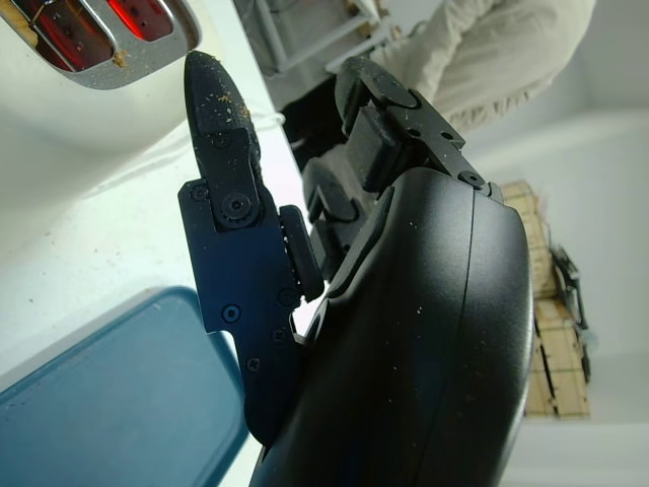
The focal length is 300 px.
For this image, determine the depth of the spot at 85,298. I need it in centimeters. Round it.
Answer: Its depth is about 21cm.
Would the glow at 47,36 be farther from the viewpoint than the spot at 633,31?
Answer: No
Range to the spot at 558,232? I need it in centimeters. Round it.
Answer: Its depth is about 232cm.
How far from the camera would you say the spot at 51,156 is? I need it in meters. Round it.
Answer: Somewhere near 0.09m.
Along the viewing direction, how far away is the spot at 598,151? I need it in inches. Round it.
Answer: Estimated at 85in.
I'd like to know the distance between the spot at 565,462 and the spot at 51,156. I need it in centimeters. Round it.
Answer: It comes to 336cm.
